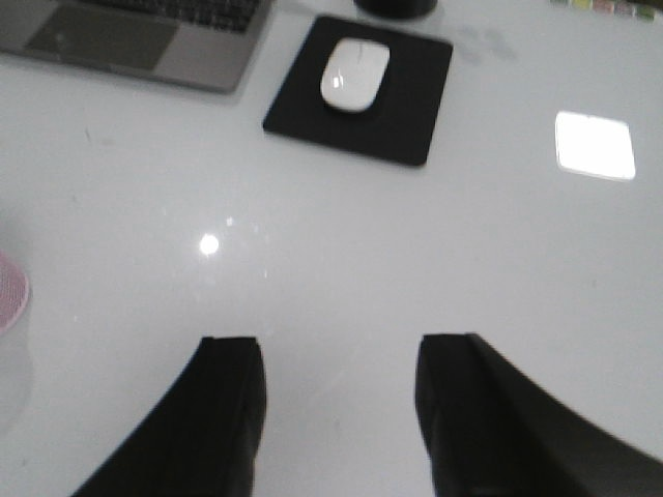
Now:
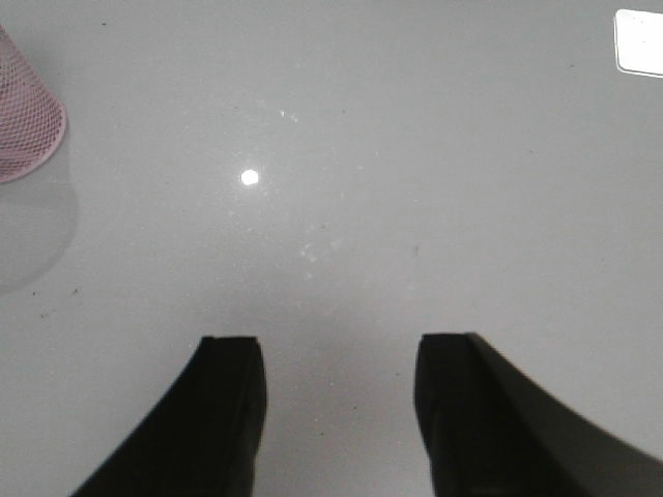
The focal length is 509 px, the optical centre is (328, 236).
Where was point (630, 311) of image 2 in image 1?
out of view
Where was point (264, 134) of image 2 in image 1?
[209, 310]
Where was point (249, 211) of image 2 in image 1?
hidden
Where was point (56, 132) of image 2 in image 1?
[18, 303]
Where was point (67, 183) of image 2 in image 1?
[24, 355]
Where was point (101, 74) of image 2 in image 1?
[65, 243]
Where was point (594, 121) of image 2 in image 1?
[491, 311]
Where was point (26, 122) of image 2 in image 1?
out of view
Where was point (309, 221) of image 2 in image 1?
hidden
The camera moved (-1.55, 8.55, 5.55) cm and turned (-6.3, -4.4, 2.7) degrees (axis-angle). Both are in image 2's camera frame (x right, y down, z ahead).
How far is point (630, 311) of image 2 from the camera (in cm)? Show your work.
In image 1: out of view, so can't triangulate
Depth ≈ 28.8 cm
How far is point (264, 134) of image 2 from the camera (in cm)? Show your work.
In image 1: (209, 310)
Lens distortion: small
Without the rotation = (209, 310) rotated by (6.3, 4.4, -2.7) degrees = (253, 257)
Shift in y = 257 − 134 = 123 px
Pixels from centre = 257 − 236 = 21 px
Depth = (focal length × move down − pixels from centre × move ahead) / shift = (509 × 8.55 − 21 × 5.55) / 123 = (4351.95 − 116.55) / 123 = 4235.4 / 123 = 34.4 cm
